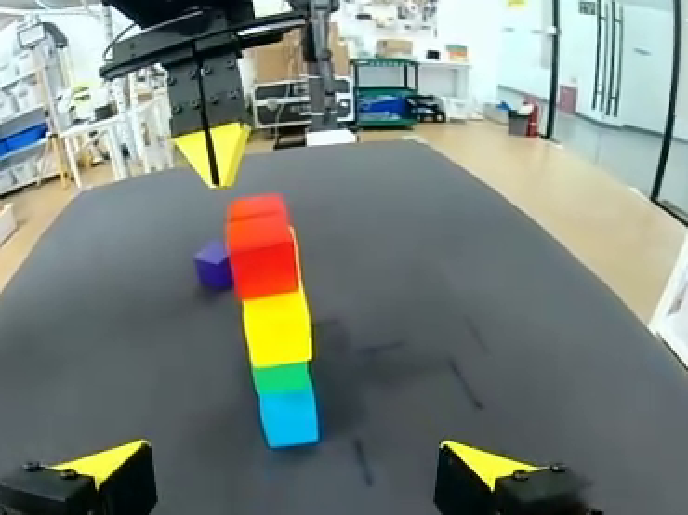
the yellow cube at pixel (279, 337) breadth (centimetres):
3.0
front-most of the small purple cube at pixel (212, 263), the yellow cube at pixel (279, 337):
yellow cube
